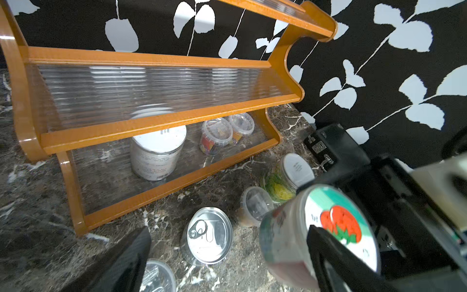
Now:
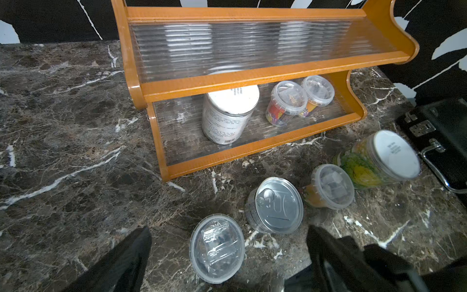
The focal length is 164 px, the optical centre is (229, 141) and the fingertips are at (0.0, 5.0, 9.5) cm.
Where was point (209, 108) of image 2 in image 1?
[135, 148]
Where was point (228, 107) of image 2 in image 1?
[154, 147]
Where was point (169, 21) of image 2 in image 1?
[85, 64]
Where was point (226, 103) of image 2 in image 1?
[152, 143]
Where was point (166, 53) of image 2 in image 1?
[78, 97]
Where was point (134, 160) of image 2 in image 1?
[37, 216]
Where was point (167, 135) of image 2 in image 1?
[88, 178]
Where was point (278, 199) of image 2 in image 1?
[210, 229]
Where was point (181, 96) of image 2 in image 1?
[93, 143]
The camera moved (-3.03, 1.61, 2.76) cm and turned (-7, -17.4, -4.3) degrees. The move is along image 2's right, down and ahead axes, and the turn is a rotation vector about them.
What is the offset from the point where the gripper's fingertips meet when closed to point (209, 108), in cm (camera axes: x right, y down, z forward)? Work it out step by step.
Same point in image 1: (135, 148)
Lens distortion: small
With the camera's turn undone = (135, 148) rotated by (7, 17.4, 4.3) degrees = (193, 124)
Parallax in x = 193 − 209 = -16 px
Pixels from centre = 193 − 229 = -36 px
Depth = (focal length × move right − pixels from centre × move ahead) ÷ parallax = (164 × (-3.03) − (-36) × 2.76) ÷ (-16) = (-496.92 − (-99.36)) ÷ (-16) = -397.56 ÷ (-16) = 24.8 cm
Right of the camera ≈ -3.0 cm
Down from the camera ≈ -4.7 cm
From the fingertips = (right, down, depth) − fingertips = (-3.0, -4.7, 24.8) − (0.0, 5.0, 9.5) = (-3.0, -9.7, 15.3) cm
Between the fingers? no
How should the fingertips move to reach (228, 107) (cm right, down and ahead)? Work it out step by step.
Same point in image 1: (154, 147)
Lens distortion: small
With the camera's turn undone = (154, 147) rotated by (7, 17.4, 4.3) degrees = (209, 124)
Parallax in x = 209 − 228 = -19 px
Pixels from centre = 209 − 229 = -20 px
Depth = (focal length × move right − pixels from centre × move ahead) ÷ parallax = (164 × (-3.03) − (-20) × 2.76) ÷ (-19) = (-496.92 − (-55.2)) ÷ (-19) = -441.72 ÷ (-19) = 23.2 cm
Right of the camera ≈ -0.1 cm
Down from the camera ≈ -4.5 cm
From the fingertips = (right, down, depth) − fingertips = (-0.1, -4.5, 23.2) − (0.0, 5.0, 9.5) = (-0.1, -9.5, 13.7) cm
Between the fingers? no
